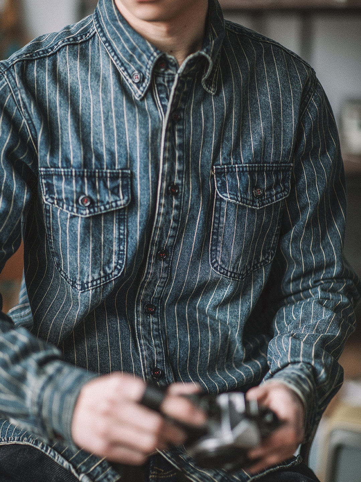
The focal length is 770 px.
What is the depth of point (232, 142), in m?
1.105
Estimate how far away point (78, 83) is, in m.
1.056
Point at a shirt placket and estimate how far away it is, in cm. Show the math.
Position in the image: (162, 224)
Edges: (150, 379), (174, 65)
Span in pixels = √((174 - 150)² + (379 - 65)²) = 315 px
Real span ≈ 44.0 cm
Depth = focal length · real span / span in pixels = 770 · 44.0 / 315 = 107.6 cm
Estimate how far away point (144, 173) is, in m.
1.058
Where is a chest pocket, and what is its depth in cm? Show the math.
Position in the image: (86, 223)
Edges: (81, 169), (93, 287)
Span in pixels = √((93 - 81)² + (287 - 169)²) = 119 px
Real span ≈ 16.2 cm
Depth = focal length · real span / span in pixels = 770 · 16.2 / 119 = 104.8 cm
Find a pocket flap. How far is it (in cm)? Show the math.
Position in the image: (86, 190)
Edges: (42, 188), (129, 191)
Span in pixels = √((129 - 42)² + (191 - 188)²) = 87 px
Real span ≈ 11.9 cm
Depth = focal length · real span / span in pixels = 770 · 11.9 / 87 = 105.3 cm
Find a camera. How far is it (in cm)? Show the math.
Position in the image: (229, 430)
Edges: (193, 457), (261, 406)
Span in pixels = √((261 - 193)² + (457 - 406)²) = 85 px
Real span ≈ 9.8 cm
Depth = focal length · real span / span in pixels = 770 · 9.8 / 85 = 88.8 cm
